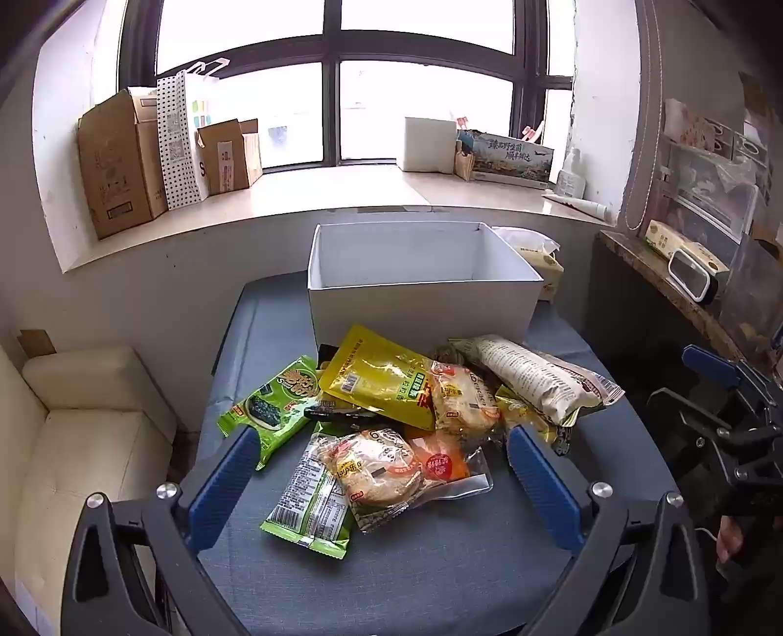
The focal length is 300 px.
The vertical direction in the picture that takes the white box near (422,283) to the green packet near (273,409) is down.
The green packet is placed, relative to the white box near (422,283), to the left in this shot.
